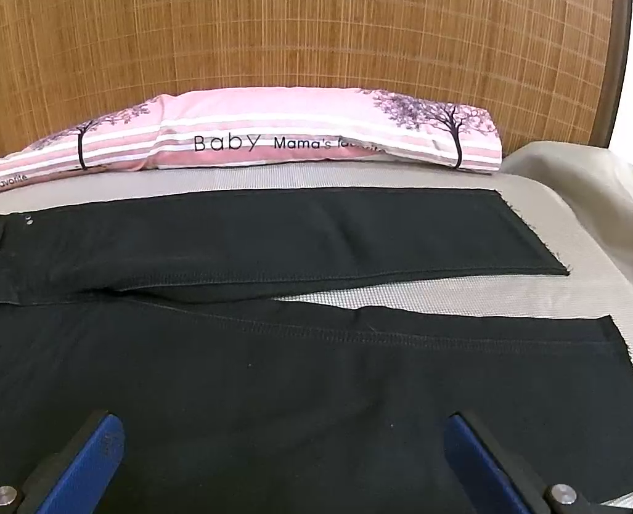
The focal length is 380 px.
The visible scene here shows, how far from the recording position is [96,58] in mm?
567

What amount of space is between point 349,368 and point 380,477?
87mm

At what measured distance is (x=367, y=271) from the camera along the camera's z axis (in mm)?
361

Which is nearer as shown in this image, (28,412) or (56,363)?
(28,412)

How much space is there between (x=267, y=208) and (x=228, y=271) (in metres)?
0.129

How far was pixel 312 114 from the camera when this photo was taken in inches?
20.48

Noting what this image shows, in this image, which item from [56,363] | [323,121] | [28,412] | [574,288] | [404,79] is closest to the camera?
[28,412]

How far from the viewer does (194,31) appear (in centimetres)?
57.1

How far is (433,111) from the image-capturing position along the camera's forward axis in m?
0.568

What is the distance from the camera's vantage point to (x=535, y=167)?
2.083 feet

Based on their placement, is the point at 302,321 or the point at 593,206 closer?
the point at 302,321

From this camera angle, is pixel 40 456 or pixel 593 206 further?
pixel 593 206

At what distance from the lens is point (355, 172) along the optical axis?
1.778ft

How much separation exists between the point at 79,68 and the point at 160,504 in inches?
29.63

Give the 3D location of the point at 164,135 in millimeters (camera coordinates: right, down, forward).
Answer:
(-213, -179, 496)

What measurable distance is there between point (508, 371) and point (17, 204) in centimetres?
68.1

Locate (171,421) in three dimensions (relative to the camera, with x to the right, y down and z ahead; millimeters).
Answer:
(-97, 109, 224)

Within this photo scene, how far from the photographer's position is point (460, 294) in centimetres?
34.7

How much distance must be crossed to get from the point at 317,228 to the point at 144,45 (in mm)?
504

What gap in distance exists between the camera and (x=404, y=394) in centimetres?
25.5

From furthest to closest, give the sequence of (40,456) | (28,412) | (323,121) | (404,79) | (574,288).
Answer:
(404,79), (323,121), (574,288), (28,412), (40,456)

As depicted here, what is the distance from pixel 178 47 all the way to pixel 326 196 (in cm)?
41.8

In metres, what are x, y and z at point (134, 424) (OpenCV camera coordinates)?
(-0.122, 0.111, 0.217)
